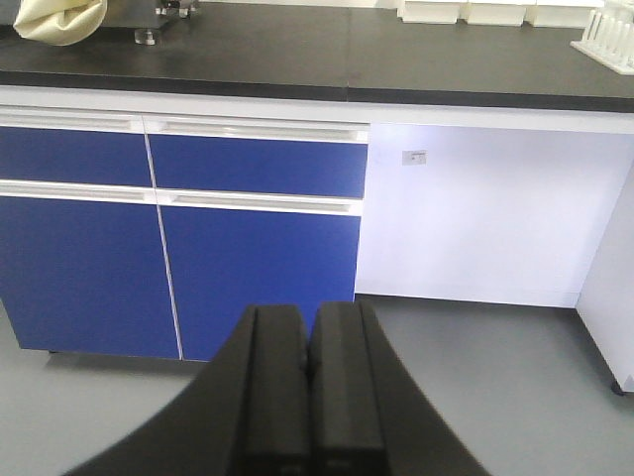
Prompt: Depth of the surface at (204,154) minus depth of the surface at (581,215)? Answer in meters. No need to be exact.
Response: -0.36 meters.

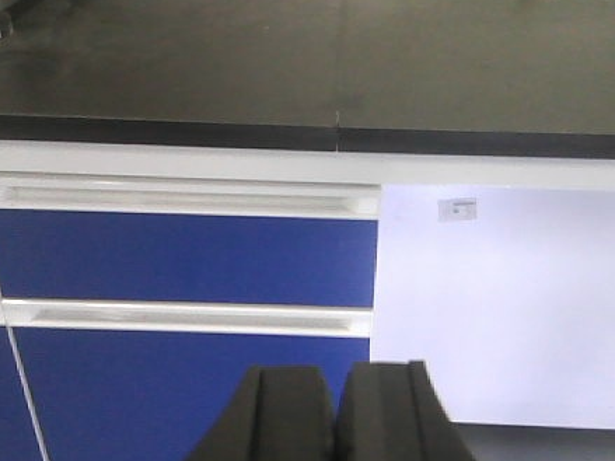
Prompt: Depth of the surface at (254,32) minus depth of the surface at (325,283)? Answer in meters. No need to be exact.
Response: 0.13 meters.

